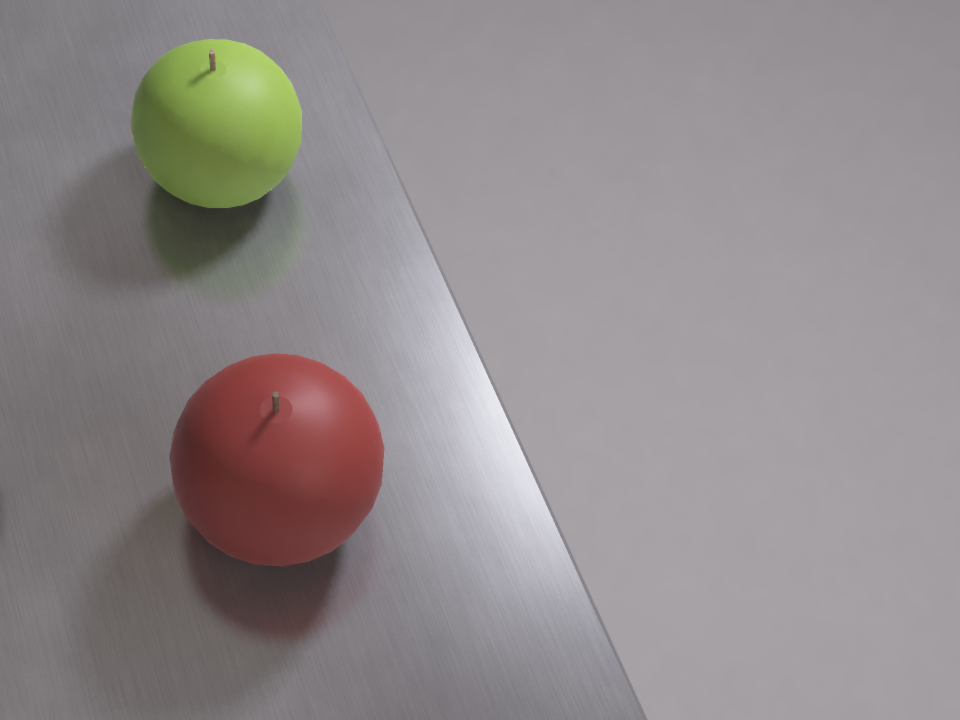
Camera distance of the spot at pixel (592, 314)? 1.626 metres
Is the spot at pixel (142, 69) farther from the camera than the spot at pixel (213, 437), or is it the other way around? the spot at pixel (142, 69)
Tell me by how much the spot at pixel (554, 395) is farther from the camera than the spot at pixel (326, 372). 1.028 metres
Find the real distance, not the image one, between the spot at pixel (213, 437) and the spot at pixel (592, 314). 1.137 metres
What is the true 3D distance from the spot at pixel (554, 395) to the spot at pixel (326, 372)? 1.038 metres
